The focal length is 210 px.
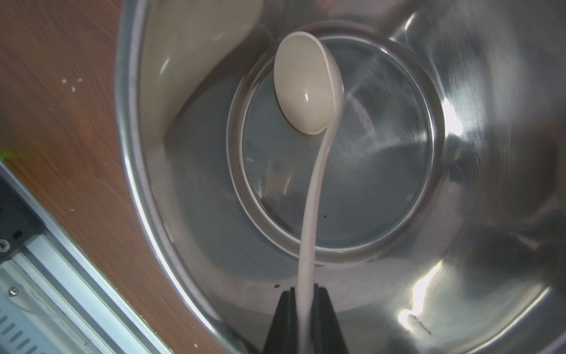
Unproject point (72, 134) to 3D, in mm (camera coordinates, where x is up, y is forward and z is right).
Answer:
(45, 259, -243)

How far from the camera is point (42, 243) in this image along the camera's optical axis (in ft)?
0.860

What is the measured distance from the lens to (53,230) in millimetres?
262

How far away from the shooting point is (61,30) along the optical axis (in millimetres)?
257

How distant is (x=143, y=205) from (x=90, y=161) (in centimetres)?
24.5

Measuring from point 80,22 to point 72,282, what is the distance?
0.283 meters

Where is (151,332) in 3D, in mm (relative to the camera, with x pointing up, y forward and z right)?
(-179, 267, -162)

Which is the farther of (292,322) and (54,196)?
(54,196)

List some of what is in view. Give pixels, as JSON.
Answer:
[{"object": "cream spoon", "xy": [307, 85]}]

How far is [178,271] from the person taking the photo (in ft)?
0.291

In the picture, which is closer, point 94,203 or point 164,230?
point 164,230

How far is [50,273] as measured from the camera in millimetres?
263

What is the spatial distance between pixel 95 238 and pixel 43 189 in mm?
79

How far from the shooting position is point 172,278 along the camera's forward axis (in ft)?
0.291

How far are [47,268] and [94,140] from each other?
15.2cm

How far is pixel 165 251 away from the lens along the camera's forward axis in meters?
0.088

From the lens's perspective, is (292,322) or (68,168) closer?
(292,322)

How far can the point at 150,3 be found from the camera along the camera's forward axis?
82 mm
